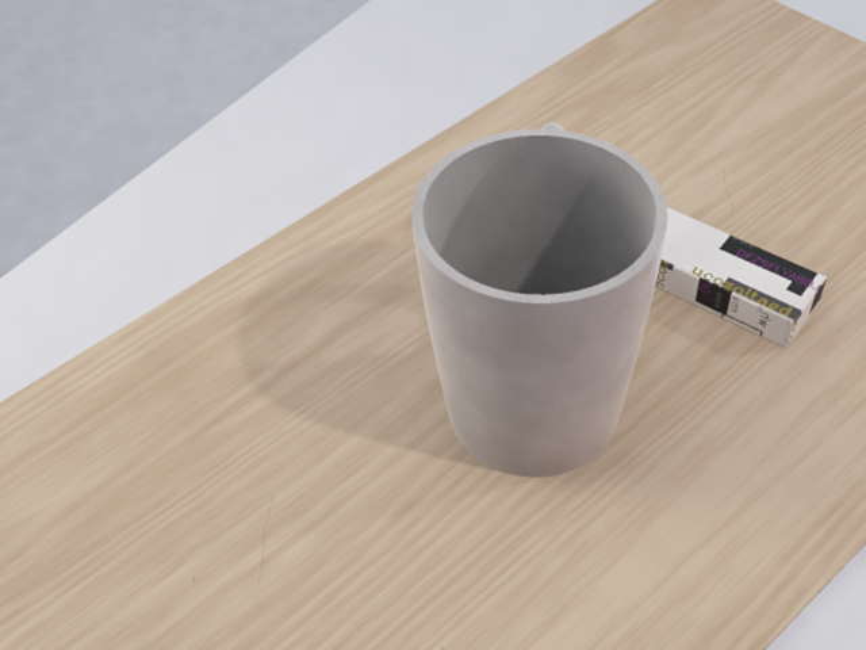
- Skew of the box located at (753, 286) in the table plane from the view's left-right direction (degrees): 38 degrees
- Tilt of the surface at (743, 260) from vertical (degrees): 90 degrees
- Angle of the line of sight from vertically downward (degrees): 42 degrees
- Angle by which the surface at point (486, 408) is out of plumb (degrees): 5 degrees
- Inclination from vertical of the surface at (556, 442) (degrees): 6 degrees
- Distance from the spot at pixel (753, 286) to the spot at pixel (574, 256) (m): 0.086 m
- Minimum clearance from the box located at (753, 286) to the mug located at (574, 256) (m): 0.027 m
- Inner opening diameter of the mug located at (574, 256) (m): 0.077 m
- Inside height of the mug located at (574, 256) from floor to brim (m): 0.102 m
